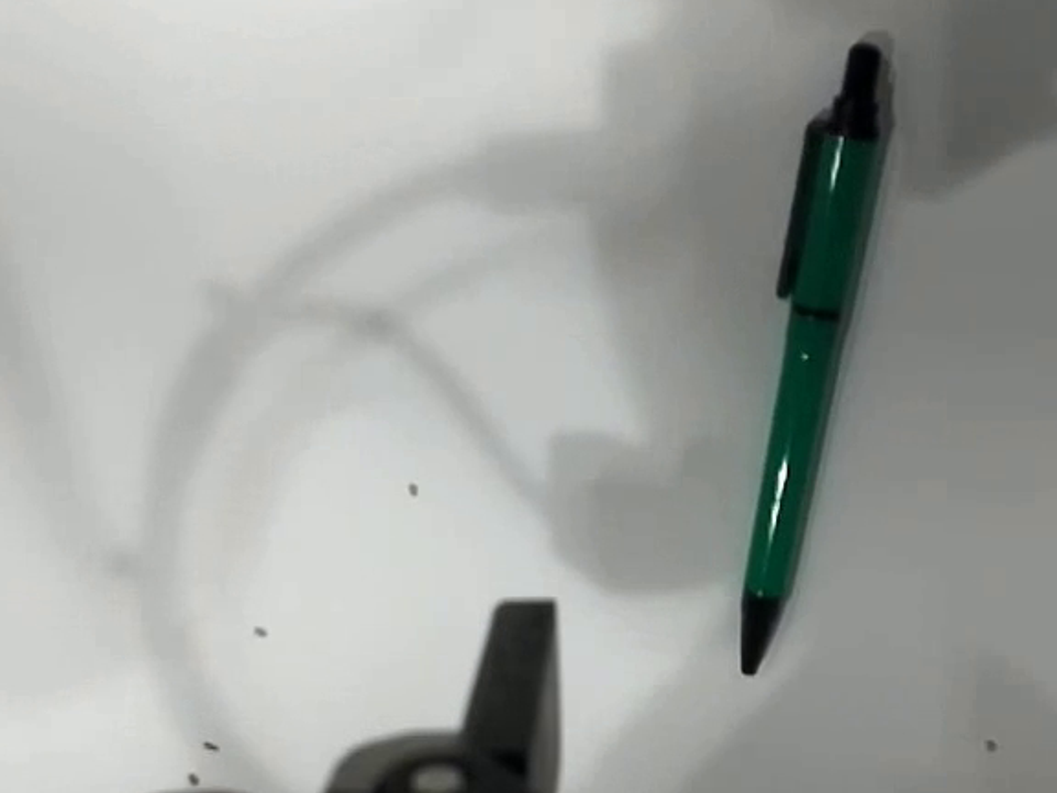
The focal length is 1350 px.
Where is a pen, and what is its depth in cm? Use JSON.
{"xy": [813, 318], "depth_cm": 28.1}
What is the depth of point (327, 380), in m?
0.29
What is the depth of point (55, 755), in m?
0.32
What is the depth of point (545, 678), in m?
0.14
